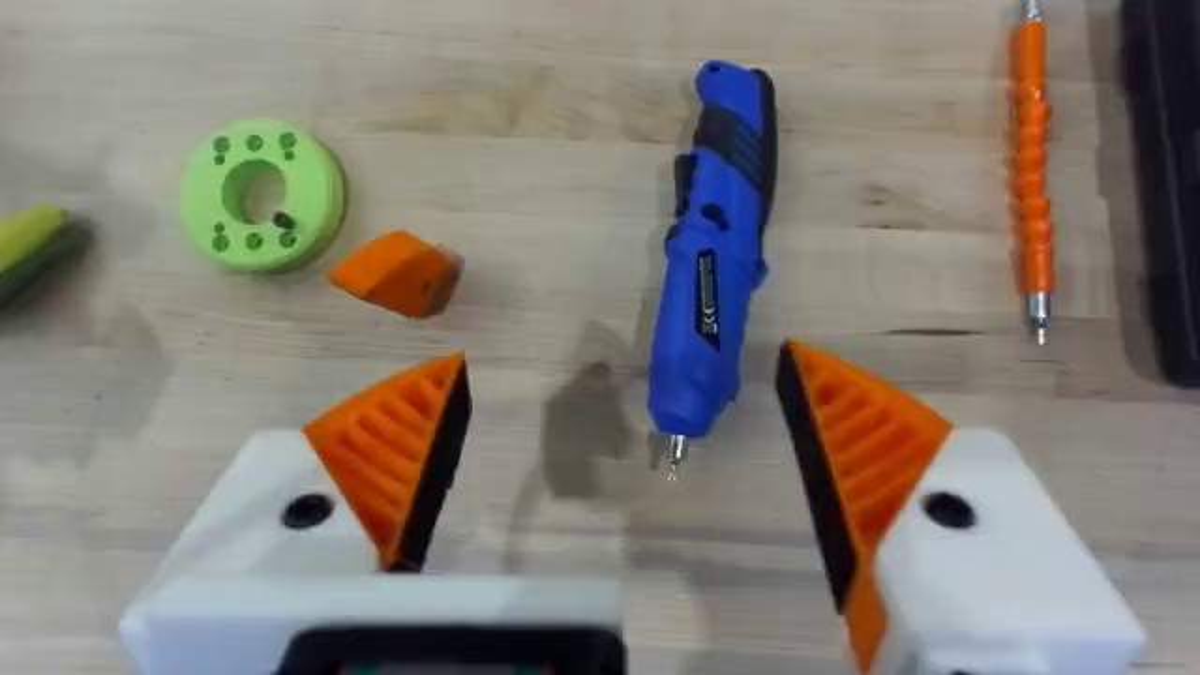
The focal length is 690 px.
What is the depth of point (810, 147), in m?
0.401
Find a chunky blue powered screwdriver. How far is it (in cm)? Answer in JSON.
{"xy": [726, 167], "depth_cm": 36.2}
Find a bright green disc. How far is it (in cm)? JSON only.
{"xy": [259, 147], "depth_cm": 39.7}
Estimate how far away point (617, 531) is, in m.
0.381
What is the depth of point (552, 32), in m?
0.414
